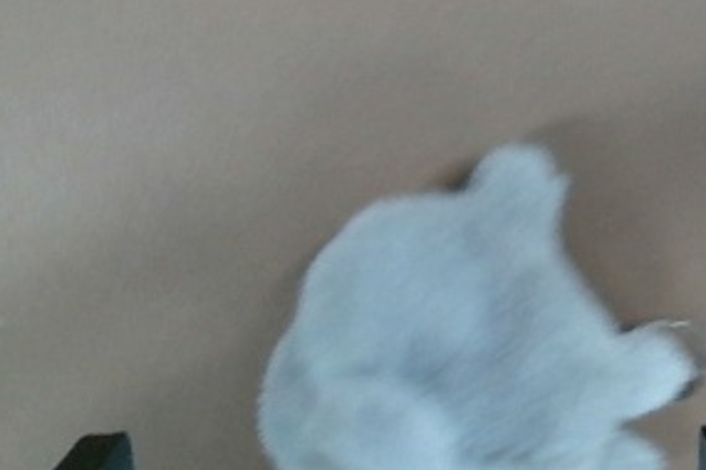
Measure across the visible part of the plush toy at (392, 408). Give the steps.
True size ≈ 9.8 cm
Edge pixels: (274, 461), (607, 314)
Apparent size = √((607 − 274)² + (461 − 314)²) = 364 px
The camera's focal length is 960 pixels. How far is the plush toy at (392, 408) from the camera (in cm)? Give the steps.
Depth = focal length × true size ÷ apparent size = 960 × 9.8 ÷ 364 = 25.8 cm
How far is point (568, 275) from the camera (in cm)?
26.4
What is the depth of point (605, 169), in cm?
27.2
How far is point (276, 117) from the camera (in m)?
0.28
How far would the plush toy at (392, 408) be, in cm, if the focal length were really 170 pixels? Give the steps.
Depth = focal length × true size ÷ apparent size = 170 × 9.8 ÷ 364 = 4.6 cm
